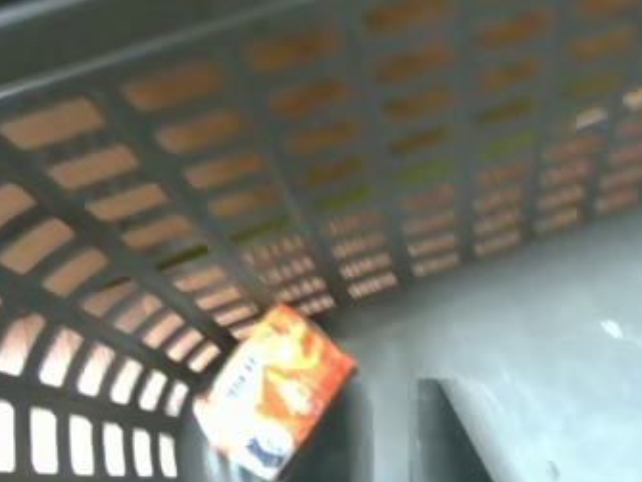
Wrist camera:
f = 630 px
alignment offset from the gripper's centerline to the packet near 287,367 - 5.2cm to the left / 14.1cm down.
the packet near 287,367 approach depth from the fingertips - 16.8cm.
